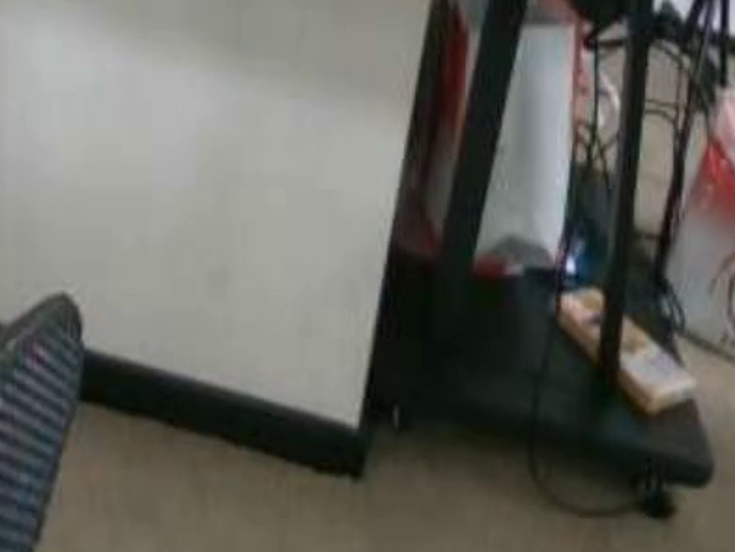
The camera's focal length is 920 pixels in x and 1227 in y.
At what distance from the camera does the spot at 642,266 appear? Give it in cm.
134.0 cm
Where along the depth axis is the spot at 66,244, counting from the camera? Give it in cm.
92.3 cm
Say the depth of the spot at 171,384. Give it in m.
0.964 m
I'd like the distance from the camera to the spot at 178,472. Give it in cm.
93.9 cm
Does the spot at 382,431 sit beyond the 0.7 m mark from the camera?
yes
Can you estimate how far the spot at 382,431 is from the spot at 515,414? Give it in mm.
154 mm
